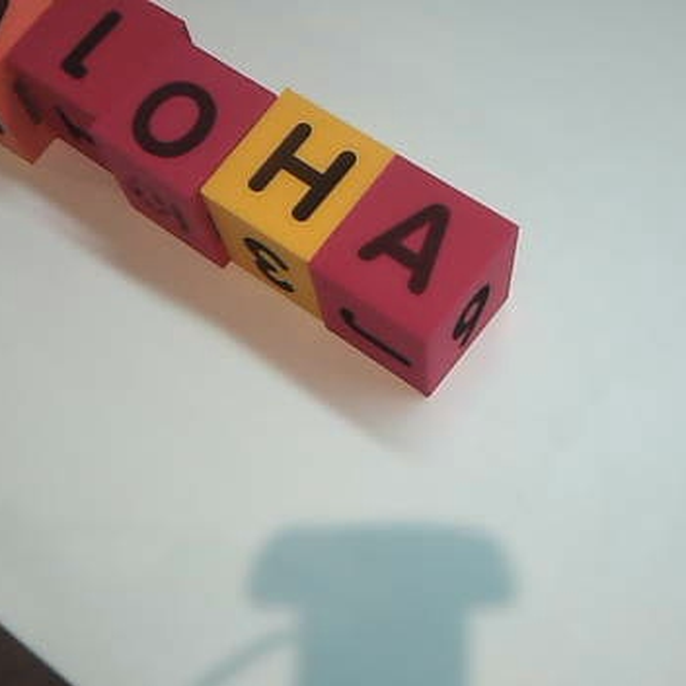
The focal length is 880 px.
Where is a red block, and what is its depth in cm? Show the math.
Location: (191, 108)
Opposite edges: (146, 215), (241, 75)
Apparent size = √((241 − 146)² + (215 − 75)²) = 169 px
True size ≈ 6.7 cm
Distance = focal length × true size ÷ apparent size = 880 × 6.7 ÷ 169 = 34.9 cm
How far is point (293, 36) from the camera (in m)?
0.384
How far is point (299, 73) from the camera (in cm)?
37.9
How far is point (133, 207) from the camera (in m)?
0.372
